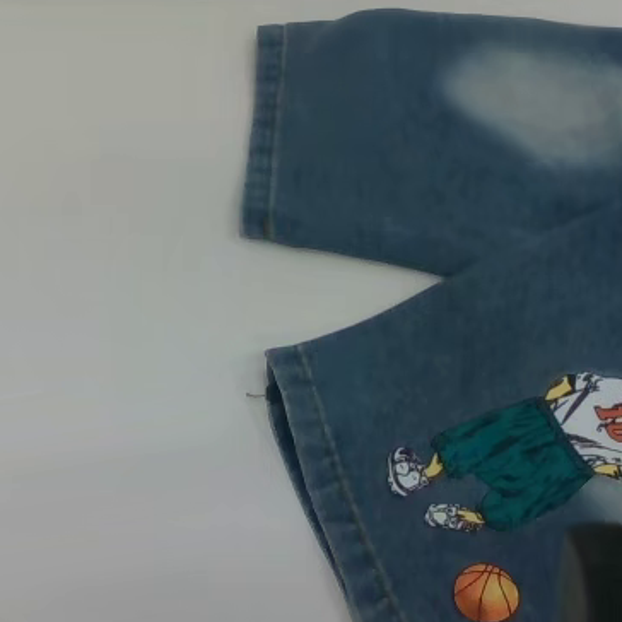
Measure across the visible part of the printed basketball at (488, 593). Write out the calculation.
Real size ≈ 2.8 cm
Edges: (453, 593), (518, 593)
Size in the image = 518 − 453 = 65 px
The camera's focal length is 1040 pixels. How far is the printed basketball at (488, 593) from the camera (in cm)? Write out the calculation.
Distance from the camera = focal length × real size ÷ size in the image = 1040 × 2.8 ÷ 65 = 44.8 cm
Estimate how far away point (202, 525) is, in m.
0.47
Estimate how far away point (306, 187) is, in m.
0.59
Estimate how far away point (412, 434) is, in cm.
50.0
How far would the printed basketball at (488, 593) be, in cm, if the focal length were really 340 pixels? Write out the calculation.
Distance from the camera = focal length × real size ÷ size in the image = 340 × 2.8 ÷ 65 = 14.6 cm
